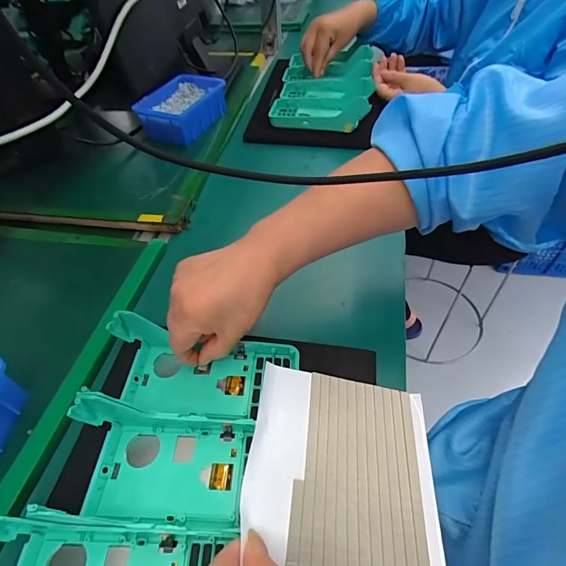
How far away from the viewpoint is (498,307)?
1155mm

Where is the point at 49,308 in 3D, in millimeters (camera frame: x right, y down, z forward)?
(-298, 32, 470)

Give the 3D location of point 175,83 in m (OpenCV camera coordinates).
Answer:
(-0.189, -0.352, 0.650)

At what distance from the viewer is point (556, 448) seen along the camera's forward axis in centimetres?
20.4

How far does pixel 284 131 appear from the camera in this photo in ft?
2.069

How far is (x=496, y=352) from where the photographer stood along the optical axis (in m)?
1.192

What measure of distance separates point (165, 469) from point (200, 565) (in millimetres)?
70

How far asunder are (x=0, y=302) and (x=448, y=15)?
934 mm

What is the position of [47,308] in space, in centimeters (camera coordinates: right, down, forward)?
(-30.0, 3.2, 47.0)

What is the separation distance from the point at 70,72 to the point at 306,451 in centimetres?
86.0

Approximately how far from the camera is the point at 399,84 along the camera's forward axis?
636mm

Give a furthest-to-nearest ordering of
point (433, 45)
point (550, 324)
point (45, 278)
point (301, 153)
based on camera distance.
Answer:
point (550, 324) → point (433, 45) → point (301, 153) → point (45, 278)

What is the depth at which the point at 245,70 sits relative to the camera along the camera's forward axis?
30.97 inches

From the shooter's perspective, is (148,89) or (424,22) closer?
(148,89)

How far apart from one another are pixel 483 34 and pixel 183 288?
73.6 cm

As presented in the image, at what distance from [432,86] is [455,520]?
648mm

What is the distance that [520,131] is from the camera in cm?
24.3

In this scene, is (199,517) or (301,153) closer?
(199,517)

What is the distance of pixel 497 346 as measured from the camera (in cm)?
119.1

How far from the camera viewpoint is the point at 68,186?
0.621 m

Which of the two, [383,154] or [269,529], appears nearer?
[269,529]

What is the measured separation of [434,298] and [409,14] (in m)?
0.866

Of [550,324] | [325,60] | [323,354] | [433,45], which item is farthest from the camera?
[550,324]
